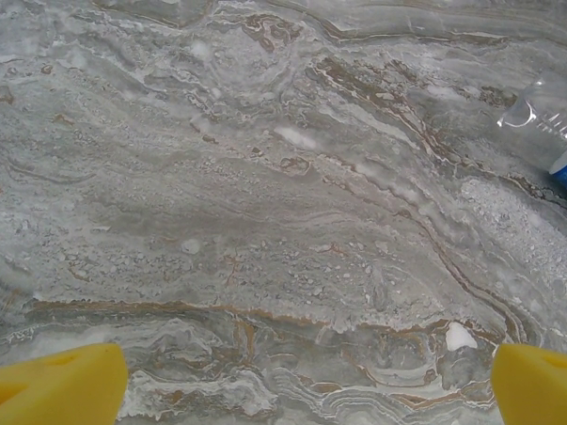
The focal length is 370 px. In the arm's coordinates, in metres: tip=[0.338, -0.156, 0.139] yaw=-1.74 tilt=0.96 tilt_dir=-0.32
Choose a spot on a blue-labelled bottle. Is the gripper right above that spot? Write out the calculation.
Blue-labelled bottle: at (556, 112)
Where the gripper would land: (259, 395)
Error right in the image ≈ 0.269 m
Error up in the image ≈ 0.251 m
Image right, in the arm's axes = (cos(yaw), sin(yaw)) = (cos(-1.74), sin(-1.74)) = (-0.168, -0.986)
Image up, in the arm's axes = (-sin(yaw), cos(yaw)) = (0.986, -0.168)
Move = error right × image right + error up × image up = 0.269 × (-0.168, -0.986) + 0.251 × (0.986, -0.168) = (0.202, -0.307) m
New position = tip + move = (0.338, -0.156) + (0.202, -0.307) = (0.540, -0.463) m
Distance to move = √(0.202² + (-0.307)²) = 0.367 m
Lined up (within 0.02 m)? 0.367 ≥ 0.02, so no
